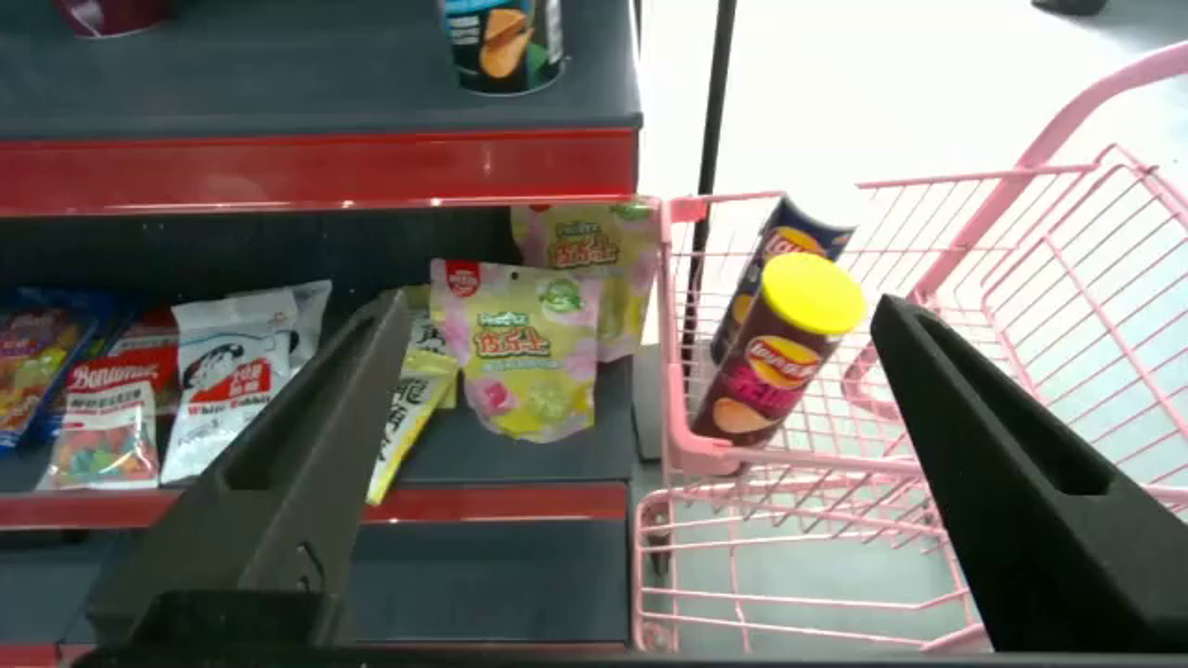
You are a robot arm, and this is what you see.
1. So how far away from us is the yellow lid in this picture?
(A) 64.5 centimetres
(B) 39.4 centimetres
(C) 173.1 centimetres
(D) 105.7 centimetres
B
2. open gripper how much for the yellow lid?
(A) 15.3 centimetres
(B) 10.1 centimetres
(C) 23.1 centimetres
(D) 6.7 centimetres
D
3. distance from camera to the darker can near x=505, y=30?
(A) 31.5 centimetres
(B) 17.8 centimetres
A
